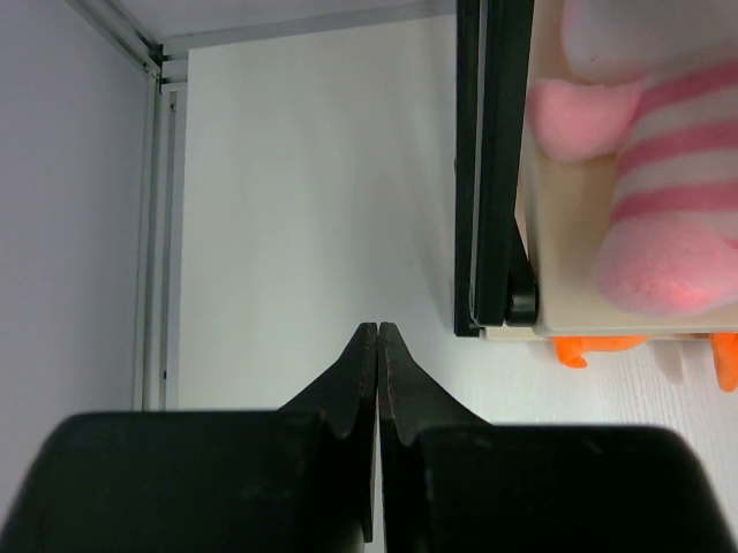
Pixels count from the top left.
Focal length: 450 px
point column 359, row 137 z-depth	46.2 cm.
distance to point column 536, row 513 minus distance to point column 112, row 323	-43.8 cm.
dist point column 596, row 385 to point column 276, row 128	40.1 cm.
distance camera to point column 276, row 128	47.7 cm.
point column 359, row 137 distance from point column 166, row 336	28.7 cm.
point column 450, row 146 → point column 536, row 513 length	44.6 cm.
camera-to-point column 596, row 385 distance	39.3 cm.
